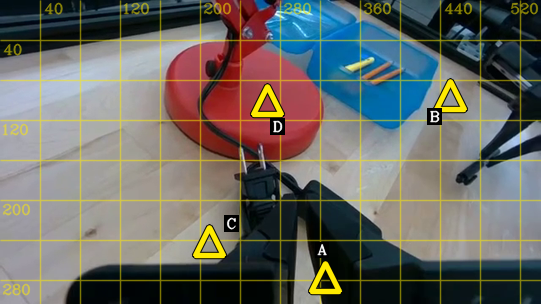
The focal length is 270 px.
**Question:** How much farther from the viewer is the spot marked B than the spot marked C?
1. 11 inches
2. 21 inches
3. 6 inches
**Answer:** 1

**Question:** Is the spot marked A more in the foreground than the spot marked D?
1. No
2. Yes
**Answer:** 2

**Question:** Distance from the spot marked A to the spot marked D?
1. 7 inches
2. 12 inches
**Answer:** 1

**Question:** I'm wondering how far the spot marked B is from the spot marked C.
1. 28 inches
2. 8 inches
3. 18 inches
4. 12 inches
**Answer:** 3

